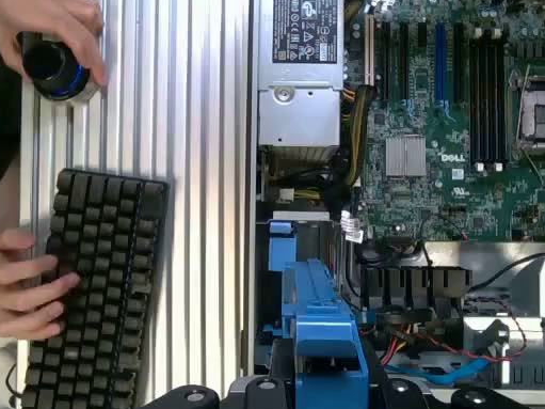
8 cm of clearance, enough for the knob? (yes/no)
Yes.
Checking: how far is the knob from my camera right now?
43.4 cm.
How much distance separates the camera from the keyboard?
45.2 cm.
